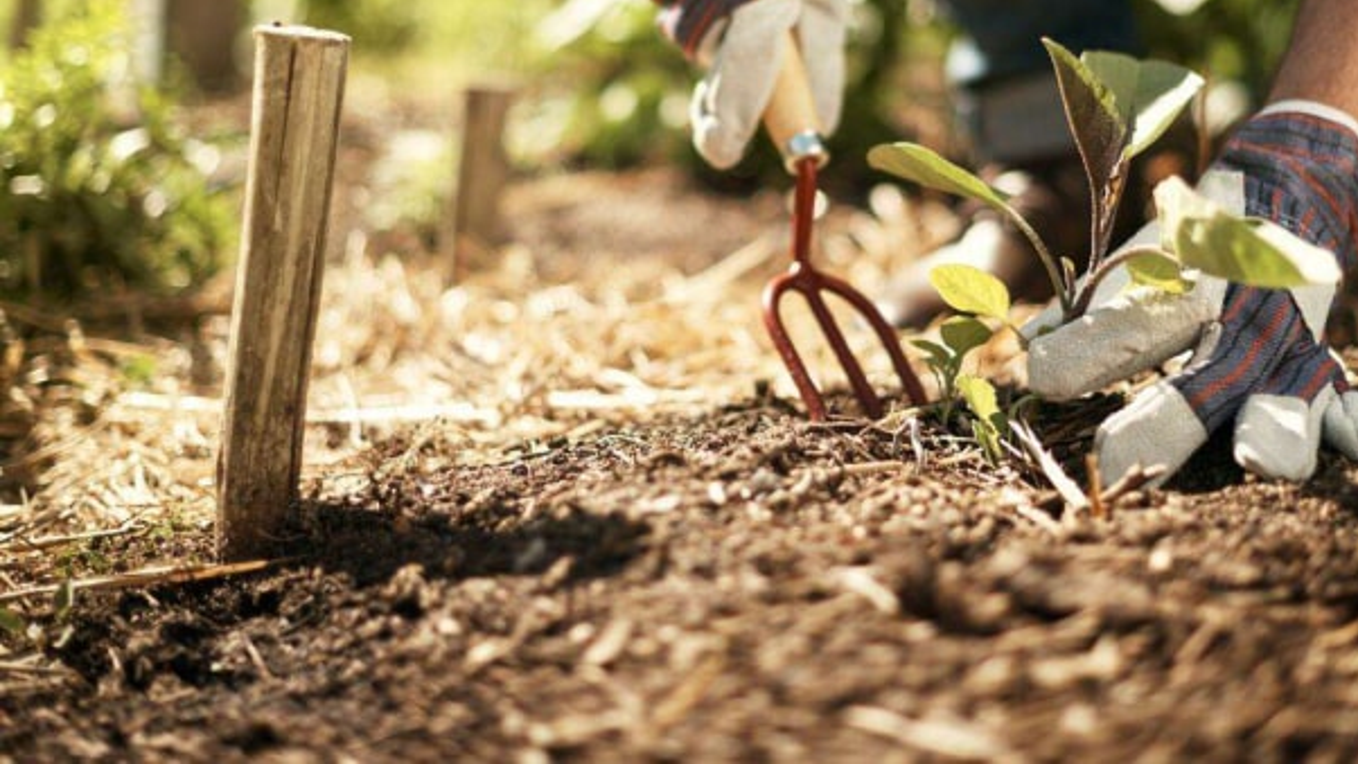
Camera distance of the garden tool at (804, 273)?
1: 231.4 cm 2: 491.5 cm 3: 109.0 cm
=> 3
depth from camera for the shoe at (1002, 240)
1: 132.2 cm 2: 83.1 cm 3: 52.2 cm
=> 1
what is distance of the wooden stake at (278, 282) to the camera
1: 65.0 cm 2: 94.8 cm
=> 2
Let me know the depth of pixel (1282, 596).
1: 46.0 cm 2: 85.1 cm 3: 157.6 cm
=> 2
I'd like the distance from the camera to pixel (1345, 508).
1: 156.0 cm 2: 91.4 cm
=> 2
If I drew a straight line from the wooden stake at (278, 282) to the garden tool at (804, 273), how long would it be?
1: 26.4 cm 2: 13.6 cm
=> 1
